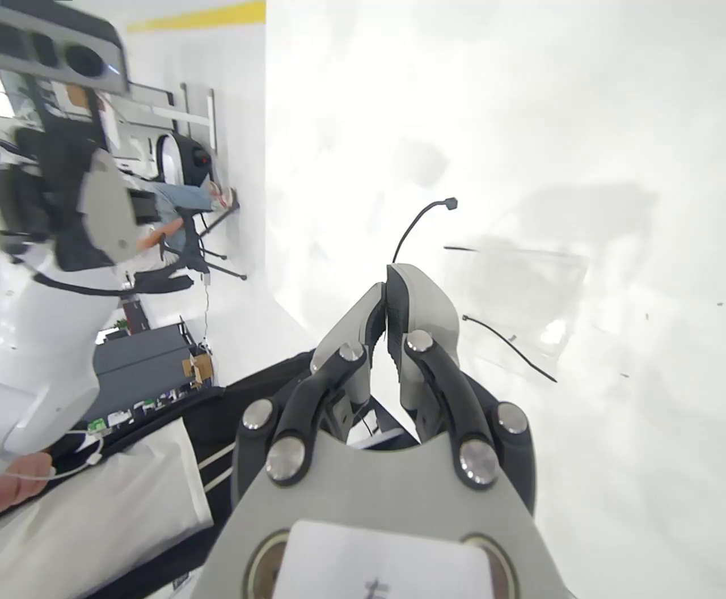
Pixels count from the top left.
the surface at [637, 136] distance from viewpoint (centimeters) ... 15.2
less depth (the surface at [327, 64] vs the surface at [130, 354]) ... surface at [327, 64]
front-most of the surface at [603, 561], the surface at [585, 104] ... surface at [585, 104]
point-to-point distance the surface at [603, 561]–the surface at [327, 64] (centimeters) ... 57.6
the surface at [146, 60] depth value (centimeters) ... 279.7
